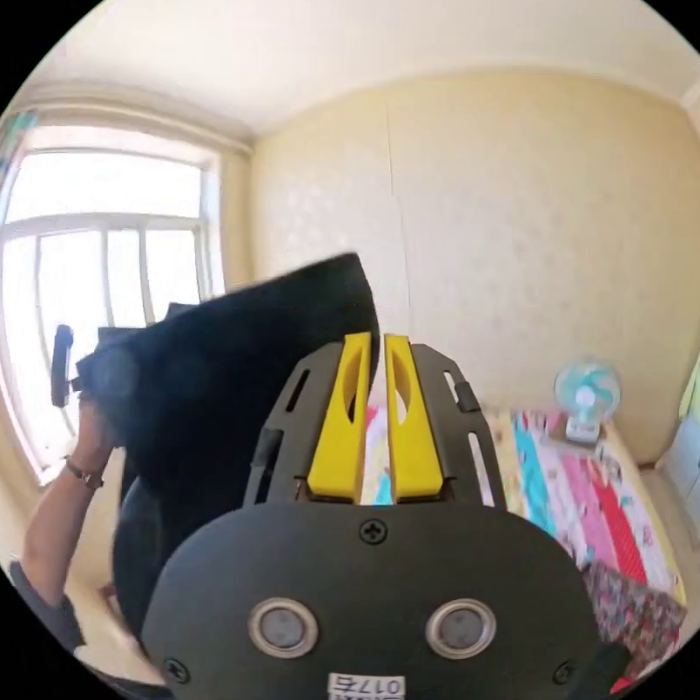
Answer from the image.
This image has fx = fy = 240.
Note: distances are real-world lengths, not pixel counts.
- line length point (444, 531) to point (382, 512): 0.6 inches
- point (407, 548) camera range: 1.7 inches
- point (444, 531) camera depth: 1.7 inches
- point (304, 534) observed depth: 1.8 inches
